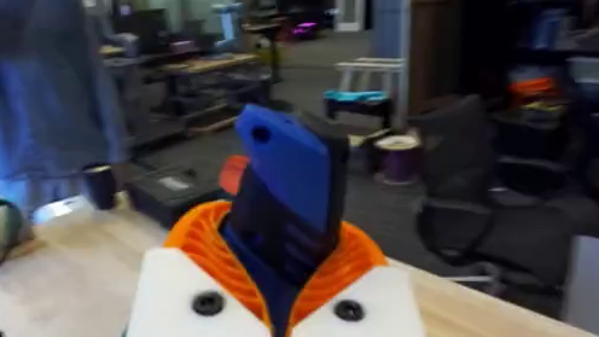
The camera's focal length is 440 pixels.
Which of the two, the spot at pixel x=347, y=75 or the spot at pixel x=117, y=40, is further from the camera? -> the spot at pixel x=117, y=40
How far does the camera sit from the spot at pixel x=188, y=185? -> 3.3 ft
Please tell me whether the spot at pixel x=393, y=71 or the spot at pixel x=211, y=56 is farther from the camera. -> the spot at pixel x=211, y=56
does the spot at pixel x=574, y=189 sit further than 8.7 ft away from the lens
Answer yes or no. -> no
If I'm looking through this camera, how far away is the spot at pixel x=494, y=160? -> 6.3 ft
If I drew a straight line from the spot at pixel x=117, y=40 to the spot at pixel x=347, y=75, how long would it be? -> 8.0 ft
Work out how far the spot at pixel x=574, y=189 is from the spot at pixel x=188, y=185. -> 6.0 ft
